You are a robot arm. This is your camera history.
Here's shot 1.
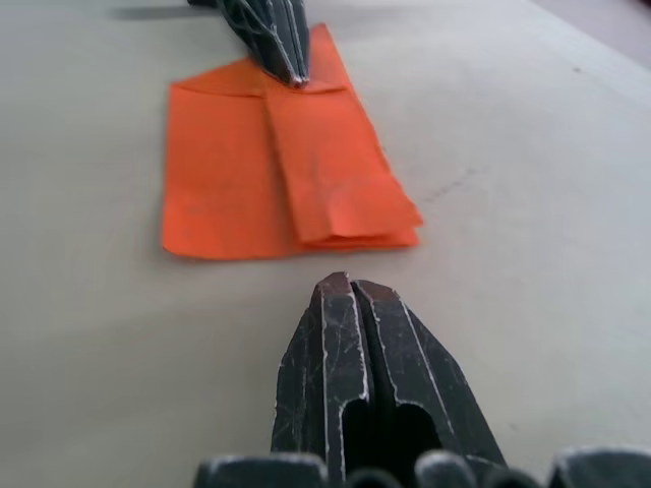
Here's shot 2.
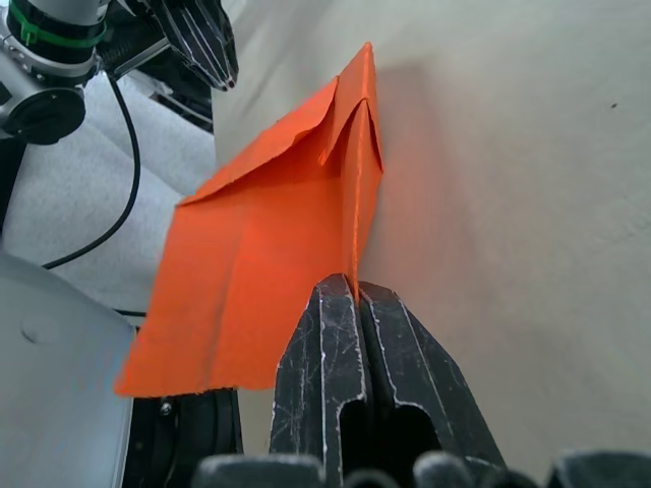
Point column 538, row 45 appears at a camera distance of 12.5 centimetres.
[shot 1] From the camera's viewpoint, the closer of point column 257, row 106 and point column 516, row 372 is point column 516, row 372.
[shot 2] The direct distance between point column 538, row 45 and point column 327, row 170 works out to 8.4 centimetres.
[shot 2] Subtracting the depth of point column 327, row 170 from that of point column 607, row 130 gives -6.2 centimetres.
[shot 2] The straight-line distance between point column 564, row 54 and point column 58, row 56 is 30.5 centimetres.
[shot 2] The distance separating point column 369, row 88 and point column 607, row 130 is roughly 7.6 centimetres.
